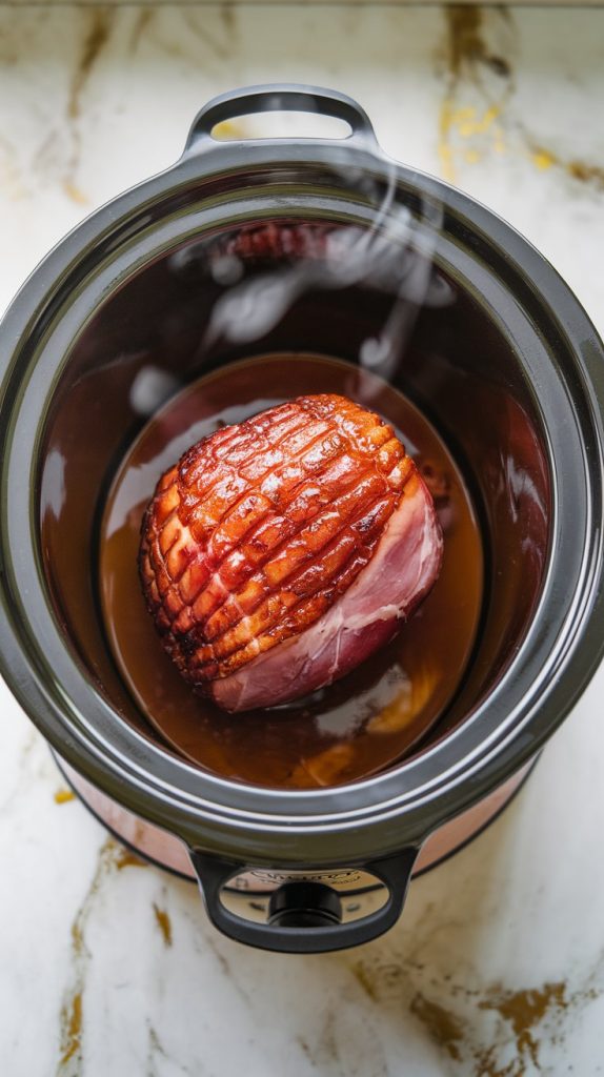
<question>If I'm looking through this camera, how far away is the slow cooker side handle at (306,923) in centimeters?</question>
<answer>approx. 70.2 centimetres</answer>
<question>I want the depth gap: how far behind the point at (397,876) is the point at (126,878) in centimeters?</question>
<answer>approx. 18.4 centimetres</answer>
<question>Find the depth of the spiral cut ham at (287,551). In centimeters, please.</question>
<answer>approx. 75.0 centimetres</answer>
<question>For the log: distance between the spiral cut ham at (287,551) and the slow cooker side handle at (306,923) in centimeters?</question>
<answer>approx. 17.9 centimetres</answer>
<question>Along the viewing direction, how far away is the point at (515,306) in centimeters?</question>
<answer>approx. 73.4 centimetres</answer>
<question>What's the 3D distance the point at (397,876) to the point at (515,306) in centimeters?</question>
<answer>approx. 27.8 centimetres</answer>
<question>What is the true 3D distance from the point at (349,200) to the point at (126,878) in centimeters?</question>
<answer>approx. 39.6 centimetres</answer>
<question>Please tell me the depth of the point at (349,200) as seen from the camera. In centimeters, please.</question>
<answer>approx. 75.2 centimetres</answer>
